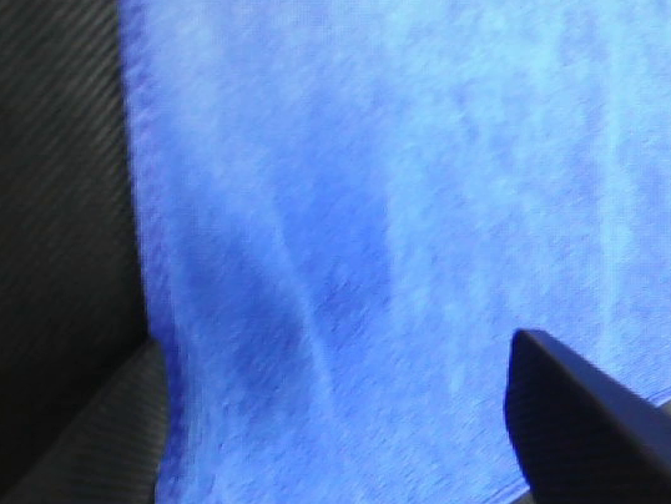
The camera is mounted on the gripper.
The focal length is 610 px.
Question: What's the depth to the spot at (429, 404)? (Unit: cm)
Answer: Approximately 17.5 centimetres

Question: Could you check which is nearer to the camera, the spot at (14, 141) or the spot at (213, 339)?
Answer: The spot at (14, 141)

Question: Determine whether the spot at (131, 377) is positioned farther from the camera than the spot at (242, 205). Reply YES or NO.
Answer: NO

